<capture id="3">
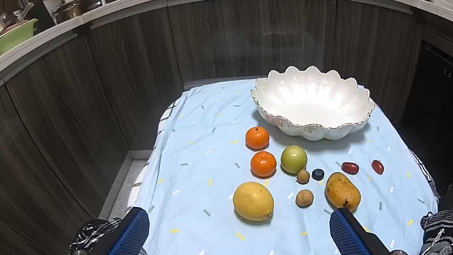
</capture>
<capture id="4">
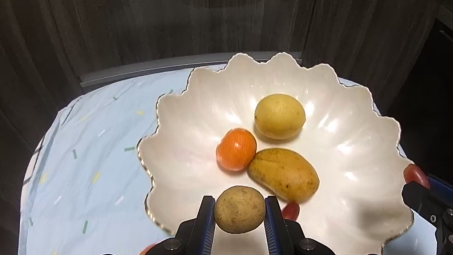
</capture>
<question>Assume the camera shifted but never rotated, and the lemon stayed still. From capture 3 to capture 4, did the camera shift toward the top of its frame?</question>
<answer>No.</answer>
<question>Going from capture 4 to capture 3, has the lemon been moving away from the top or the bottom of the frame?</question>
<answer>The top.</answer>
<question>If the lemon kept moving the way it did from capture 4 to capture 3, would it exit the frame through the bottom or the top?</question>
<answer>The bottom.</answer>
